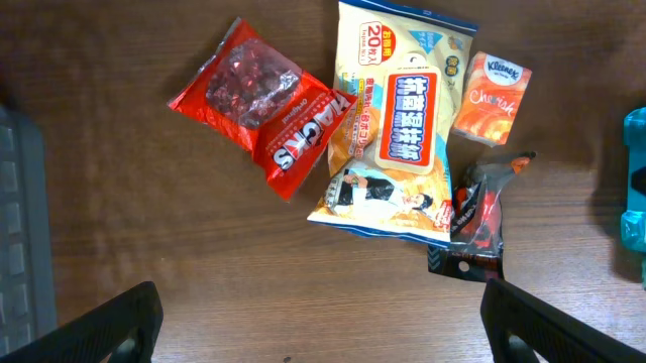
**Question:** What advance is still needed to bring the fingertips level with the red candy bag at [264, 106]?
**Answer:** 9.2 inches

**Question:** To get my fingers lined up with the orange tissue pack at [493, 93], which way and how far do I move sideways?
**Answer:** Right by 6.1 inches

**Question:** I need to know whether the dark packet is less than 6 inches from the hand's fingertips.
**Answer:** Nope

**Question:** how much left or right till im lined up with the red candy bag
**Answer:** Left by 2.1 inches

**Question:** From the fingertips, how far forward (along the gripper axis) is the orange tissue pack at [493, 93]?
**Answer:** 9.2 inches

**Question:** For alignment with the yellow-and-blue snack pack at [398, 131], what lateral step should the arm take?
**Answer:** Right by 2.6 inches

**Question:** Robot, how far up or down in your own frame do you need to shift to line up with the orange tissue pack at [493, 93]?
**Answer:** Up by 0.6 inches

